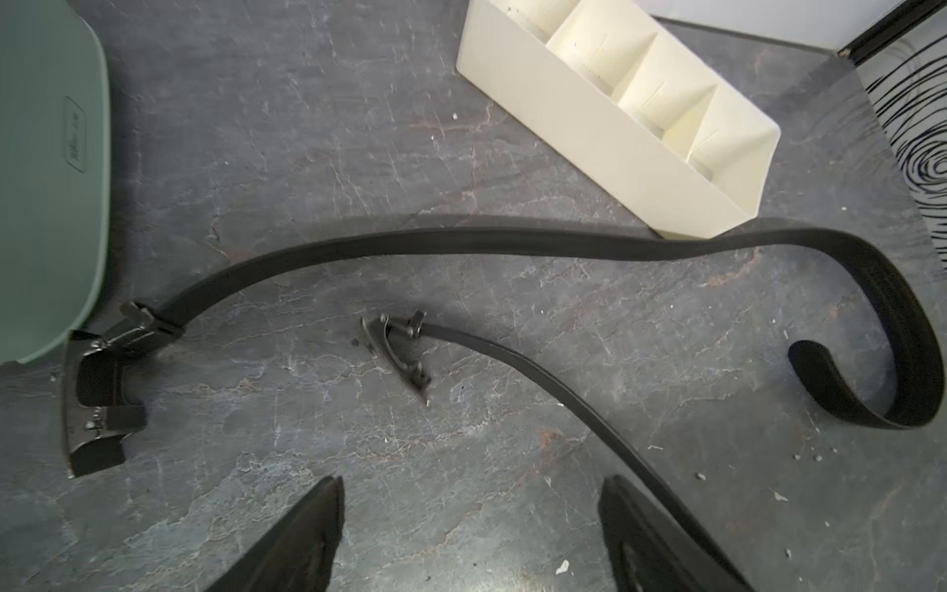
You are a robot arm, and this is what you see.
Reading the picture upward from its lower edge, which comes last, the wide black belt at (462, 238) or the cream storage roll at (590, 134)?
the cream storage roll
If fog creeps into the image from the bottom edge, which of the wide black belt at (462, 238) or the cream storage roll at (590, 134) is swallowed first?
the wide black belt
